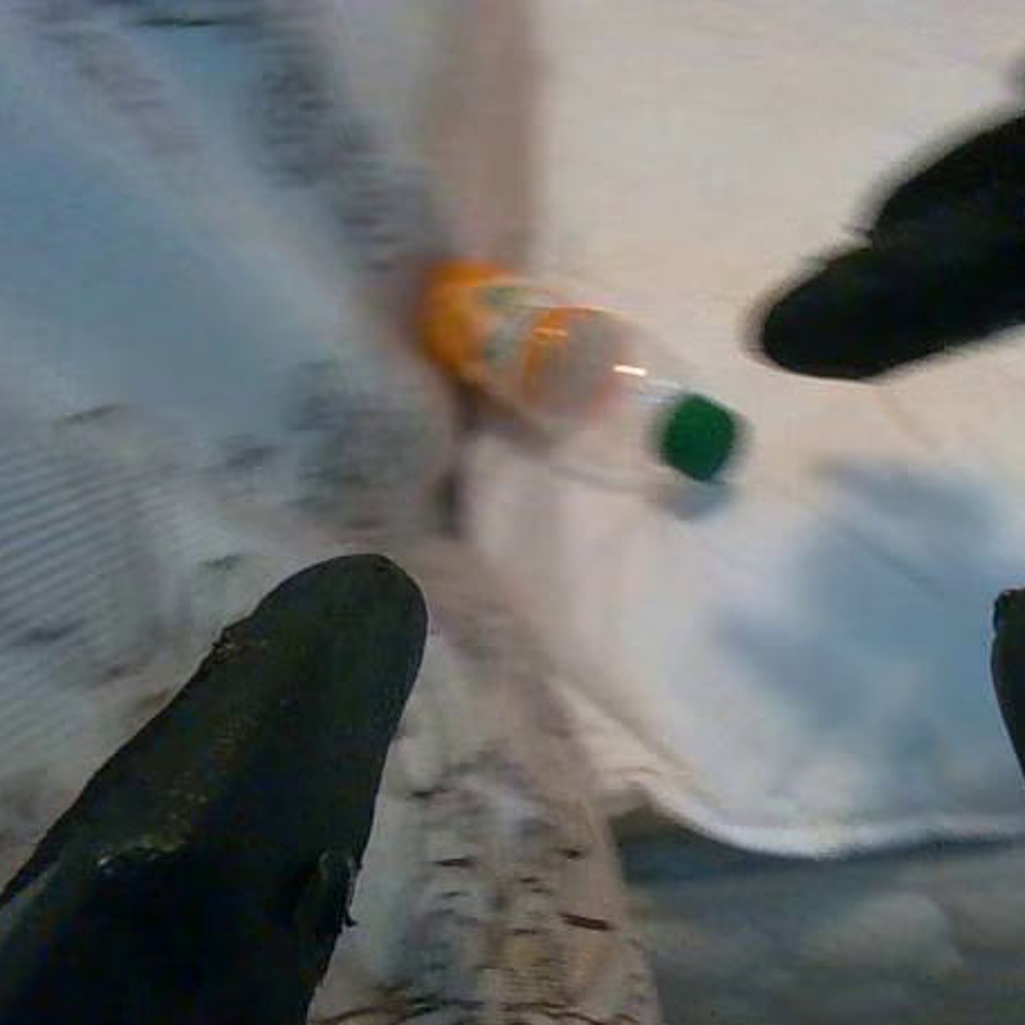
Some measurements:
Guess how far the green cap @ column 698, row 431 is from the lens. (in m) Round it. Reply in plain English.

The range from the camera to the green cap @ column 698, row 431 is 0.33 m.

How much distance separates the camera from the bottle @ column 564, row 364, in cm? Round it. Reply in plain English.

Looking through the camera, the bottle @ column 564, row 364 is about 36 cm away.

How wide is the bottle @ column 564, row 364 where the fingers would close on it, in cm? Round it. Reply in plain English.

The true width of the bottle @ column 564, row 364 is 6 cm.

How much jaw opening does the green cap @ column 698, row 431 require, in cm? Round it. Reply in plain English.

The physical width of the green cap @ column 698, row 431 comes out to 3 cm.

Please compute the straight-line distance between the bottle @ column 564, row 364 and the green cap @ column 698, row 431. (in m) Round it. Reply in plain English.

The green cap @ column 698, row 431 lies at a distance from the bottle @ column 564, row 364 of about 0.07 m.

